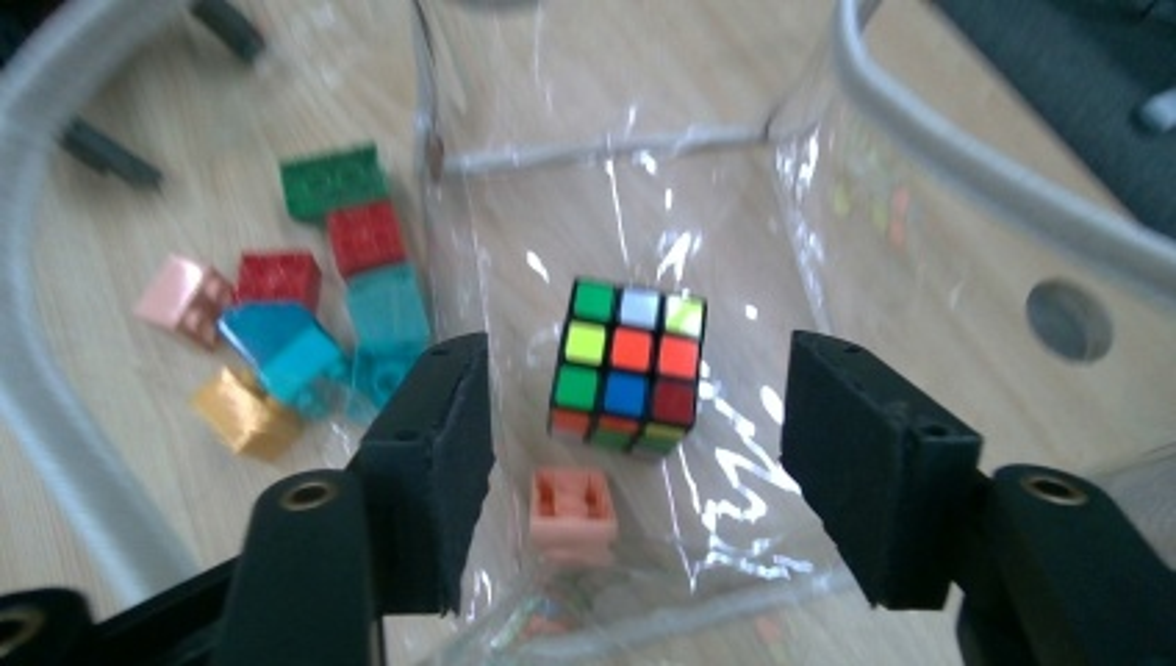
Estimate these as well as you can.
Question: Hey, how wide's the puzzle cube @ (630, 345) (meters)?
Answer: 0.054 meters

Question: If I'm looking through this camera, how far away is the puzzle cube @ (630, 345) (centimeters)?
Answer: 24.0 centimeters

